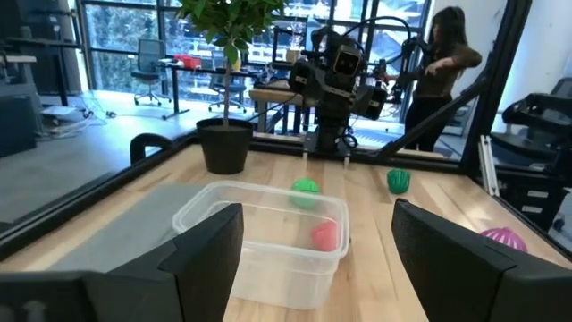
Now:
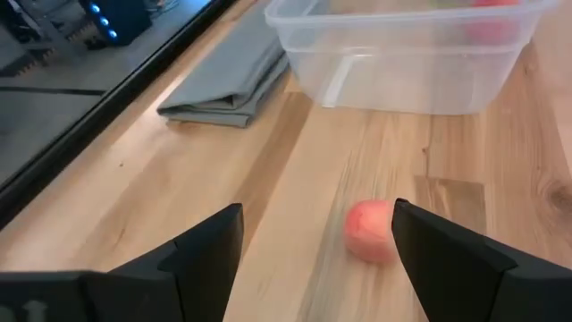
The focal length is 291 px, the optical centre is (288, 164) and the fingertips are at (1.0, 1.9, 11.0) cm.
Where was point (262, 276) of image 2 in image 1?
out of view
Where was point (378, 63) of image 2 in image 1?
[250, 268]
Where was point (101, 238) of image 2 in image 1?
out of view
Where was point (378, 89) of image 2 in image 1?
[249, 285]
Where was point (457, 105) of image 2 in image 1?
[303, 302]
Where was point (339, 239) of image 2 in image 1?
out of view
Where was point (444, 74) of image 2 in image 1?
[293, 282]
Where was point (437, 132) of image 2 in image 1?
[289, 320]
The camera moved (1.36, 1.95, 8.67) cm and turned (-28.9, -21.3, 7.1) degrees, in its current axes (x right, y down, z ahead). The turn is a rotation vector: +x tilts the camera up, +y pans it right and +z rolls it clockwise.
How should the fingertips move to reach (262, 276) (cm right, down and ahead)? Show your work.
In image 1: out of view, so can't triangulate
Estimated depth ≈ 17.1 cm
Right of the camera = (x − centre x) × depth / focal length = (262 − 288) × 17.1 / 291 = -1.5 cm
Down from the camera = (y − centre y) × depth / focal length = (276 − 164) × 17.1 / 291 = 6.6 cm
From the fingertips = (right, down, depth) − fingertips = (-1.5, 6.6, 17.1) − (1.0, 1.9, 11.0) = (-2.5, 4.7, 6.1) cm
Between the fingers? no
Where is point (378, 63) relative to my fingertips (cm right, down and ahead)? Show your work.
In image 1: (250, 268)
Lens distortion: small
With the camera's turn undone = (250, 268) rotated by (28.9, 21.3, -7.1) degrees = (365, 113)
Parallax in y = 113 − 63 = 50 px
Pixels from centre = 113 − 164 = -51 px
Depth = (focal length × move down − pixels from centre × move ahead) / parallax = (291 × 1.95 − (-51) × 8.67) / 50 = (567.45 − (-442.17)) / 50 = 1009.62 / 50 = 20.2 cm
Right of the camera = (x − centre x) × depth / focal length = (378 − 288) × 20.2 / 291 = 6.2 cm
Down from the camera = (y − centre y) × depth / focal length = (63 − 164) × 20.2 / 291 = -7.0 cm
From the fingertips = (right, down, depth) − fingertips = (6.2, -7.0, 20.2) − (1.0, 1.9, 11.0) = (5.2, -8.9, 9.2) cm
Between the fingers? no
